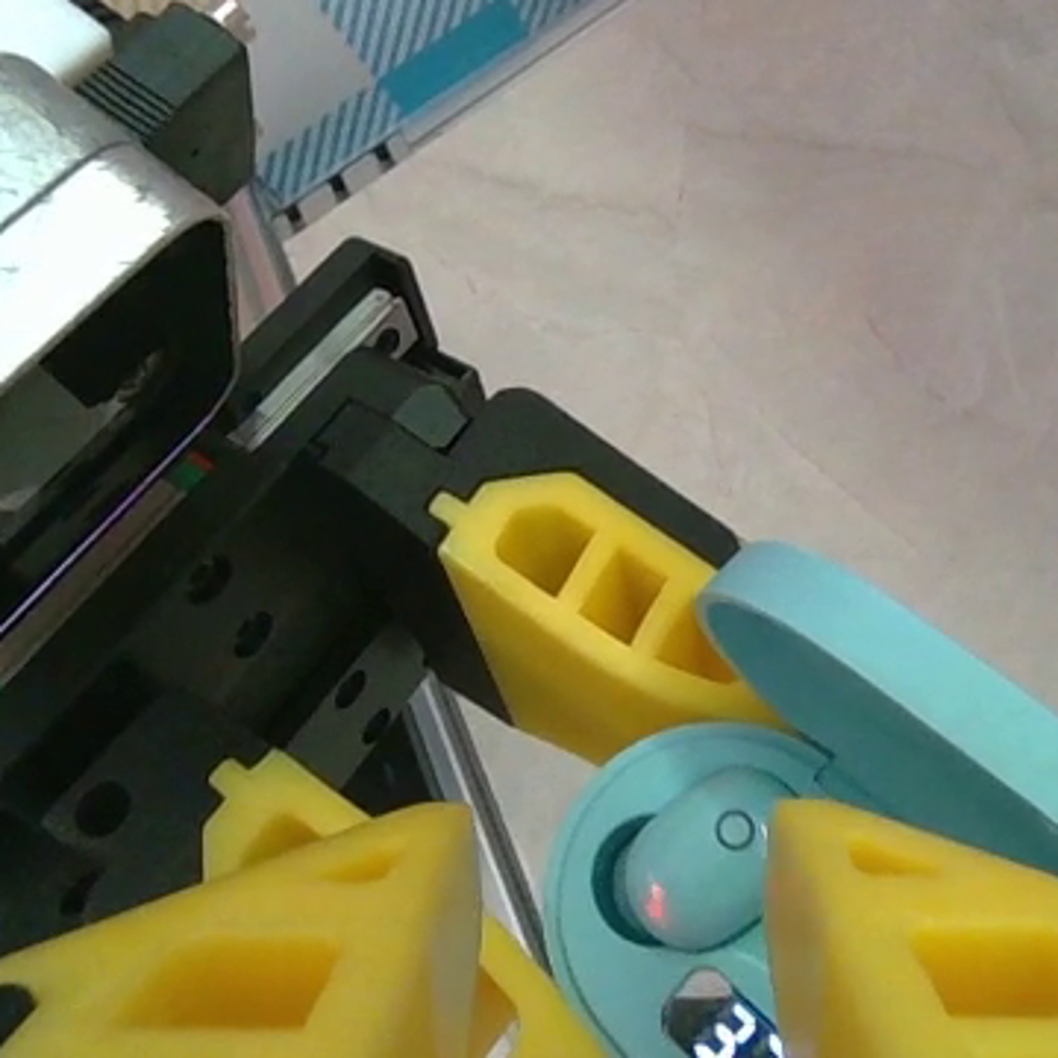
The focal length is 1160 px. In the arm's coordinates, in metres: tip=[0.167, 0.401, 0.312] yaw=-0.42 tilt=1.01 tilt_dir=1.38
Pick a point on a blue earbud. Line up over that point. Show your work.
Blue earbud: pixel (689, 877)
Going straight down, the gripper lands at: (724, 908)
Offset right in the picture ≈ -0.004 m
Offset up in the picture ≈ 0.004 m
Picture right, in the arm's axes = (cos(yaw), sin(yaw)) = (cos(-0.42), sin(-0.42)) = (0.913, -0.408)
Picture up, in the arm's axes = (-sin(yaw), cos(yaw)) = (0.408, 0.913)
Move = offset right × picture right + offset up × picture up = -0.004 × (0.913, -0.408) + 0.004 × (0.408, 0.913) = (-0.002, 0.005) m
New position = tip + move = (0.167, 0.401) + (-0.002, 0.005) = (0.165, 0.406) m
Length of the move = √((-0.002)² + 0.005²) = 0.005 m
Lined up before moving (within 0.02 m)? 0.005 < 0.02, so yes
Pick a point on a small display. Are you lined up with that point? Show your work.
Small display: pixel (709, 1018)
Going straight down, the gripper lands at: (724, 908)
Offset right in the picture ≈ -0.003 m
Offset up in the picture ≈ -0.010 m
Picture right, in the arm's axes = (cos(yaw), sin(yaw)) = (cos(-0.42), sin(-0.42)) = (0.913, -0.408)
Picture up, in the arm's axes = (-sin(yaw), cos(yaw)) = (0.408, 0.913)
Move = offset right × picture right + offset up × picture up = -0.003 × (0.913, -0.408) + (-0.010) × (0.408, 0.913) = (-0.007, -0.008) m
New position = tip + move = (0.167, 0.401) + (-0.007, -0.008) = (0.160, 0.393) m
Length of the move = √((-0.007)² + (-0.008)²) = 0.011 m
Lined up (within 0.02 m)? 0.011 < 0.02, so yes
